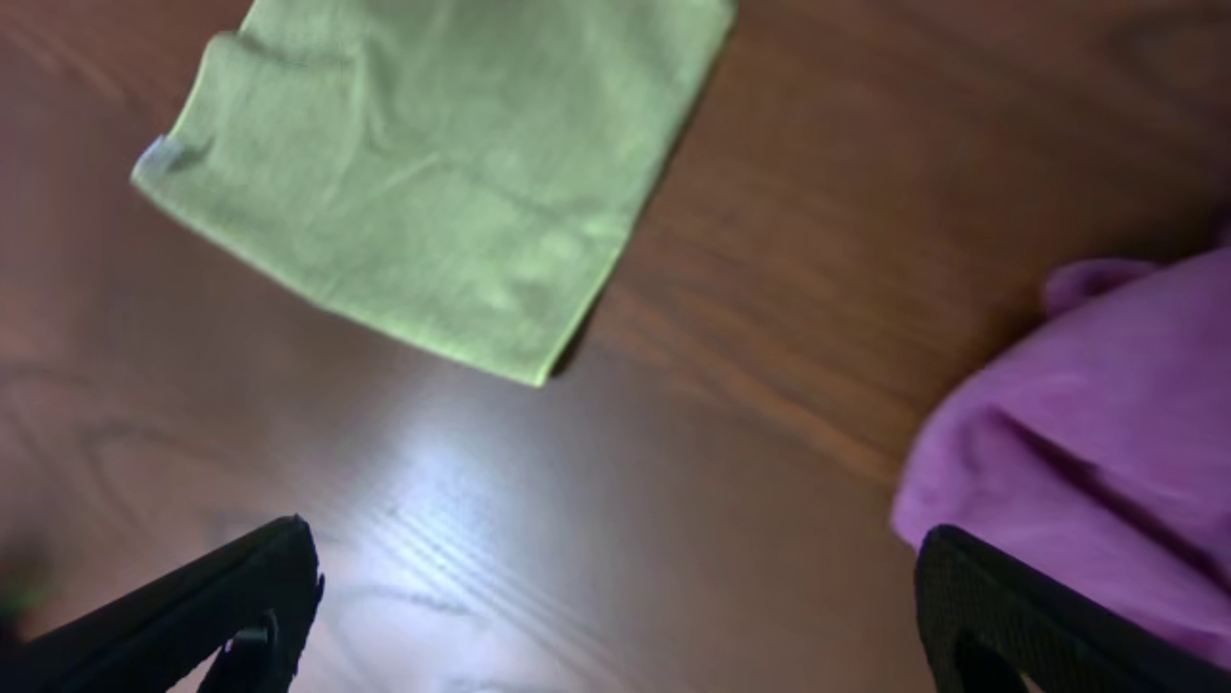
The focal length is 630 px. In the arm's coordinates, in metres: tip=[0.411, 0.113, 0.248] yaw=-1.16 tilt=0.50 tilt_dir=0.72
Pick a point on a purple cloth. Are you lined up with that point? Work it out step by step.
Purple cloth: at (1070, 459)
Where the gripper would land: (685, 428)
Gap right in the image ≈ 0.177 m
Gap up in the image ≈ -0.007 m
Image right, in the arm's axes = (cos(yaw), sin(yaw)) = (cos(-1.16), sin(-1.16)) = (0.399, -0.917)
Image up, in the arm's axes = (-sin(yaw), cos(yaw)) = (0.917, 0.399)
Move = gap right × image right + gap up × image up = 0.177 × (0.399, -0.917) + (-0.007) × (0.917, 0.399) = (0.064, -0.165) m
Target = tip + move = (0.411, 0.113) + (0.064, -0.165) = (0.475, -0.052) m
Distance to move = √(0.064² + (-0.165)²) = 0.177 m
Lined up (within 0.02 m)? 0.177 ≥ 0.02, so no
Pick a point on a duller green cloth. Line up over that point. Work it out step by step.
Duller green cloth: at (416, 145)
Where the gripper would land: (685, 428)
Gap right in the image ≈ -0.162 m
Gap up in the image ≈ 0.166 m
Image right, in the arm's axes = (cos(yaw), sin(yaw)) = (cos(-1.16), sin(-1.16)) = (0.399, -0.917)
Image up, in the arm's axes = (-sin(yaw), cos(yaw)) = (0.917, 0.399)
Move = gap right × image right + gap up × image up = -0.162 × (0.399, -0.917) + 0.166 × (0.917, 0.399) = (0.088, 0.215) m
Target = tip + move = (0.411, 0.113) + (0.088, 0.215) = (0.499, 0.328) m
Distance to move = √(0.088² + 0.215²) = 0.232 m
Lined up to begin with (within 0.02 m)? 0.232 ≥ 0.02, so no
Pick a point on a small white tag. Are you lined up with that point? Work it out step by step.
Small white tag: at (160, 154)
Where the gripper would land: (685, 428)
Gap right in the image ≈ -0.333 m
Gap up in the image ≈ 0.166 m
Image right, in the arm's axes = (cos(yaw), sin(yaw)) = (cos(-1.16), sin(-1.16)) = (0.399, -0.917)
Image up, in the arm's axes = (-sin(yaw), cos(yaw)) = (0.917, 0.399)
Move = gap right × image right + gap up × image up = -0.333 × (0.399, -0.917) + 0.166 × (0.917, 0.399) = (0.019, 0.372) m
Target = tip + move = (0.411, 0.113) + (0.019, 0.372) = (0.430, 0.485) m
Distance to move = √(0.019² + 0.372²) = 0.372 m
Lined up (within 0.02 m)? 0.372 ≥ 0.02, so no
